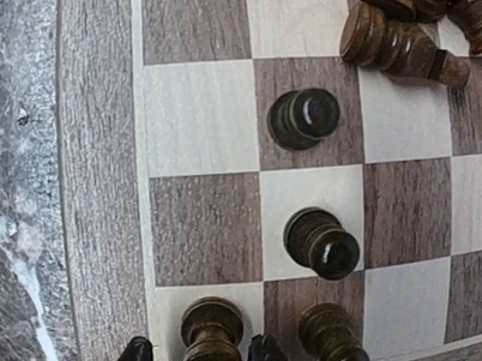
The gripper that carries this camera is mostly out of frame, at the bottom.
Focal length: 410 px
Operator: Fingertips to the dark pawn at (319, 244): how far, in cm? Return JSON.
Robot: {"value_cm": 4.1}
